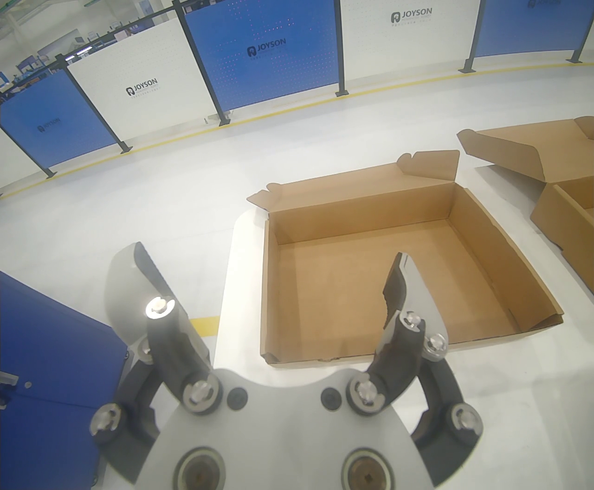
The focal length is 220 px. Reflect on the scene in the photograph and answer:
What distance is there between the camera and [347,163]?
5.775 feet

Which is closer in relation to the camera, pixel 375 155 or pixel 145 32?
pixel 375 155

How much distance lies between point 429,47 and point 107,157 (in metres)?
4.451

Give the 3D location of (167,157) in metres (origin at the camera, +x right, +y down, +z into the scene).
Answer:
(-1.476, -1.067, 2.661)

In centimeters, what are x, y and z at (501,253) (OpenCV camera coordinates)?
(27.5, 1.1, 27.1)

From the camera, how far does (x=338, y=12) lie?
2.082m

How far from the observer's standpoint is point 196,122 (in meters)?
3.024

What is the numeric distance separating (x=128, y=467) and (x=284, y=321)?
0.279 metres

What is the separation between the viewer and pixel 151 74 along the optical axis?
2.425m

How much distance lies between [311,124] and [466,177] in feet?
7.364

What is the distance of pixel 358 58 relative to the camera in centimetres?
242.8

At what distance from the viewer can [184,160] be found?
2.492m

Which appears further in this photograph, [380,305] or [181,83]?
[181,83]

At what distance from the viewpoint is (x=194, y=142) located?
274.9cm

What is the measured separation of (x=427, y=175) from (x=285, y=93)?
113.38 inches

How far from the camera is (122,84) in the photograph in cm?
246.7

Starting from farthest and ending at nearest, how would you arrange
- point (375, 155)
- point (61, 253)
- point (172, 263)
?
point (61, 253) > point (375, 155) > point (172, 263)
